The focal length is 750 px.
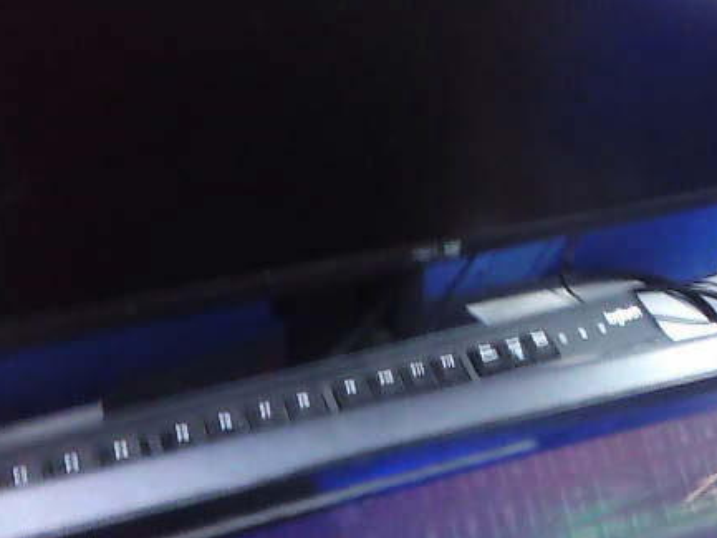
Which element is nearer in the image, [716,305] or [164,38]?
[164,38]

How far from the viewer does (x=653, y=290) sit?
0.631 metres

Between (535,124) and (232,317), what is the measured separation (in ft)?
0.719

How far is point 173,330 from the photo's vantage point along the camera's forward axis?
1.441ft

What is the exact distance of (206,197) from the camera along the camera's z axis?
27.2cm

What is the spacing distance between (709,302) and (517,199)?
42.1 centimetres

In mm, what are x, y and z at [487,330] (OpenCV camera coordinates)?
(76, 36, 436)

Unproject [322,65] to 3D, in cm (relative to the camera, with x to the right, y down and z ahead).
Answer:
(-1.3, -7.2, 26.7)

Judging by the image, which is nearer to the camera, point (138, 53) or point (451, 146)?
point (138, 53)

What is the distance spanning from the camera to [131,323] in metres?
0.286

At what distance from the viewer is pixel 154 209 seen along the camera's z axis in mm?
266

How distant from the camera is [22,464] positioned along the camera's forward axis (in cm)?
33.4

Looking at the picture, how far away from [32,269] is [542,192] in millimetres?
220

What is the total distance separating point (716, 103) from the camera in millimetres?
385

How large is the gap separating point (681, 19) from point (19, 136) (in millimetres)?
283

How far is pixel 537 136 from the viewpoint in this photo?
0.333 m

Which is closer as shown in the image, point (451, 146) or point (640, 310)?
point (451, 146)

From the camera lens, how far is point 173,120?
252 mm

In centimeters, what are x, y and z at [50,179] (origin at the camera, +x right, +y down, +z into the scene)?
(-9.5, -2.8, 24.4)

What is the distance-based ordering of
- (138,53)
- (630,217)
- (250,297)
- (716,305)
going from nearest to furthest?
(138,53)
(250,297)
(630,217)
(716,305)

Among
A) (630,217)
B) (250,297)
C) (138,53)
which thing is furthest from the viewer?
(630,217)

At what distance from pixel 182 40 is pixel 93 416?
256mm

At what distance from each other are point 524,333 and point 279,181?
214 millimetres
